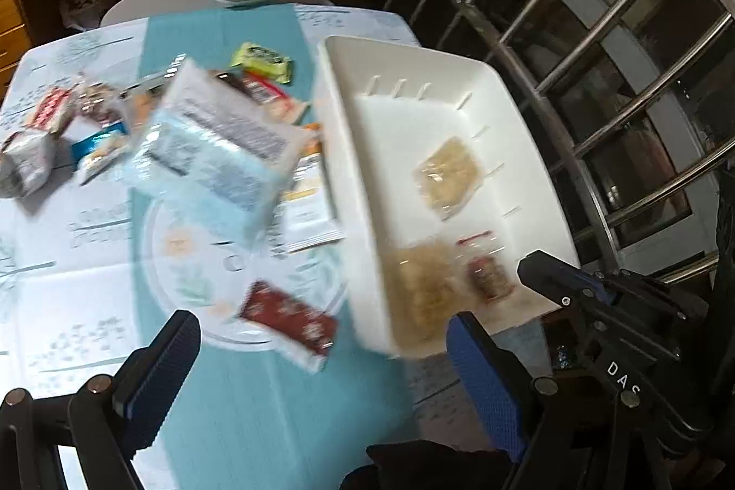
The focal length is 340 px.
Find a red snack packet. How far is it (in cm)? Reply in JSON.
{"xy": [289, 324], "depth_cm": 28.6}
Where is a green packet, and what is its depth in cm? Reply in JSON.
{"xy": [265, 61], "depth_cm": 37.1}
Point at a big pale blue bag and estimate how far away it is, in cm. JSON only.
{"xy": [213, 155], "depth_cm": 27.9}
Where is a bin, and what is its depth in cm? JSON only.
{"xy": [431, 84], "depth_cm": 40.3}
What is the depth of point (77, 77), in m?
0.333
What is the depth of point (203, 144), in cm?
27.5
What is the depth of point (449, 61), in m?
0.367
